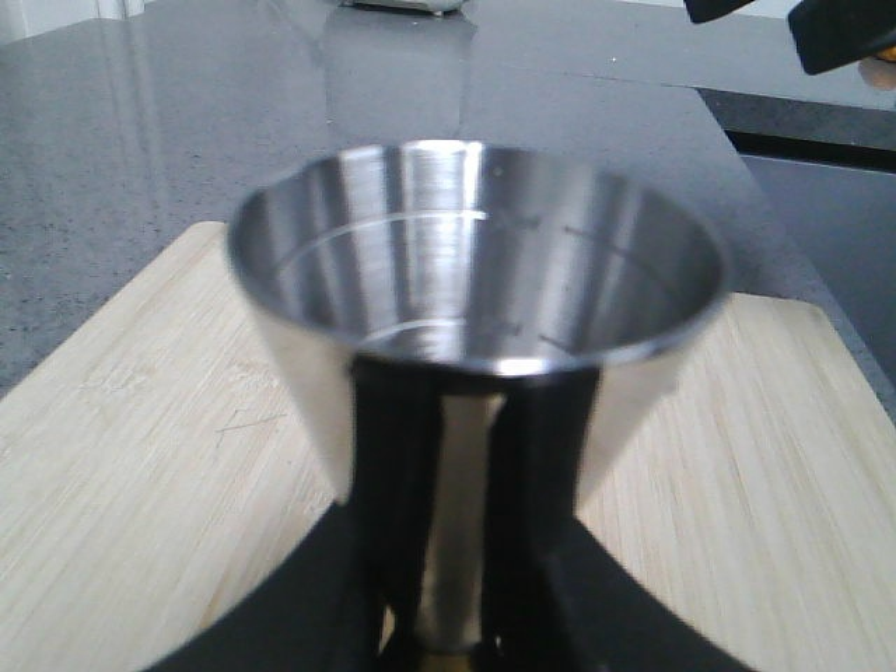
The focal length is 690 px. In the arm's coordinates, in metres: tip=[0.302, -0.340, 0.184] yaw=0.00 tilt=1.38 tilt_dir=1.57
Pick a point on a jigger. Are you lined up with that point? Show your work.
Jigger: pixel (478, 311)
Going straight down, the gripper lands at: (446, 504)
Offset right in the image ≈ 0.002 m
Offset up in the image ≈ -0.007 m (measured parallel to the ground, though from here the point appears above the landing spot)
Image right, in the arm's axes = (cos(yaw), sin(yaw)) = (cos(0.00), sin(0.00)) = (1.000, 0.000)
Image up, in the arm's axes = (-sin(yaw), cos(yaw)) = (0.000, 1.000)
Move = offset right × image right + offset up × image up = 0.002 × (1.000, 0.000) + (-0.007) × (0.000, 1.000) = (0.002, -0.007) m
Goal = tip + move = (0.302, -0.340) + (0.002, -0.007) = (0.304, -0.347) m
Length of the move = √(0.002² + (-0.007)²) = 0.007 m
Lined up (within 0.02 m)? 0.007 < 0.02, so yes
